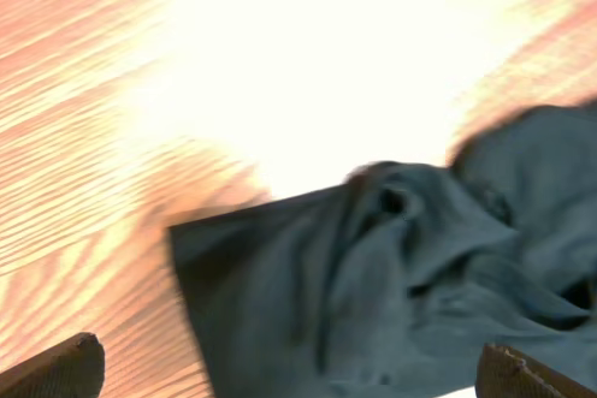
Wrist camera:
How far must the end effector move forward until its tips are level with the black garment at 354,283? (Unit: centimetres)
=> ~12.7 centimetres
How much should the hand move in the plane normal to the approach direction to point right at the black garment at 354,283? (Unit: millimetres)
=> 38 millimetres to the right and 69 millimetres down
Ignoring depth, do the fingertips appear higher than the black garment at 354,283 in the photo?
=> no
